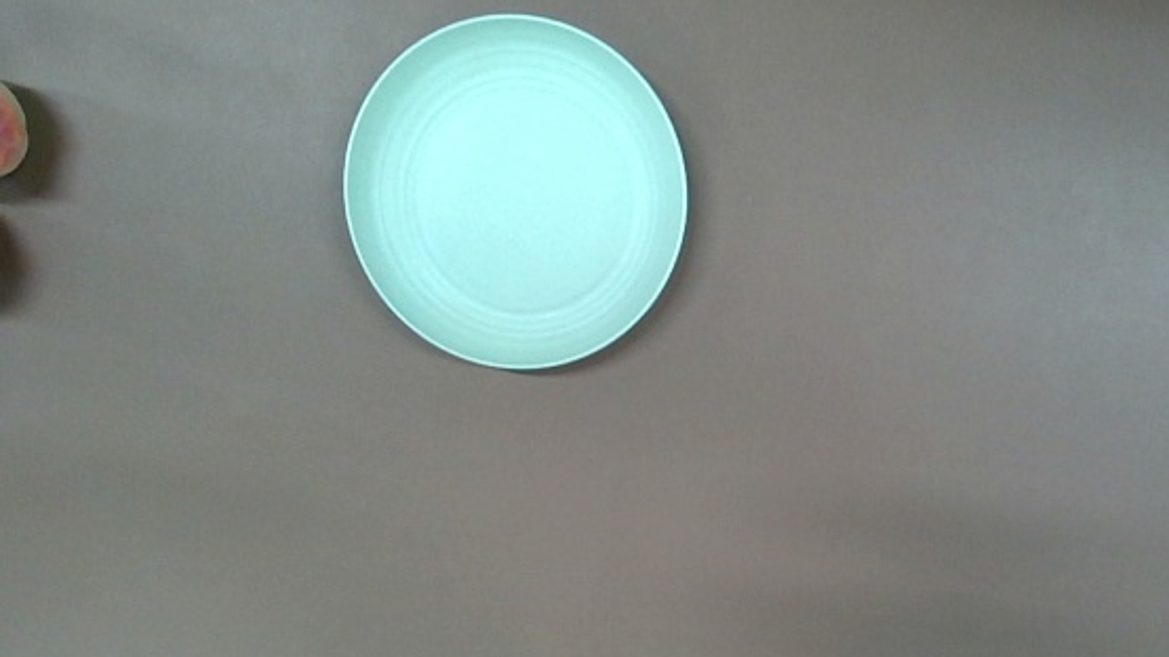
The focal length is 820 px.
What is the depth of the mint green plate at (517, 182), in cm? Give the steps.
Actual size ~ 22.8 cm
Edge pixels: (514, 15), (514, 367)
Size in the image = 367 - 15 = 352 px
Distance = focal length * actual size / size in the image = 820 * 22.8 / 352 = 53.1 cm
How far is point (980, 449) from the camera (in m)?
0.60
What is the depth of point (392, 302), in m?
0.55
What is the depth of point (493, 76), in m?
0.54
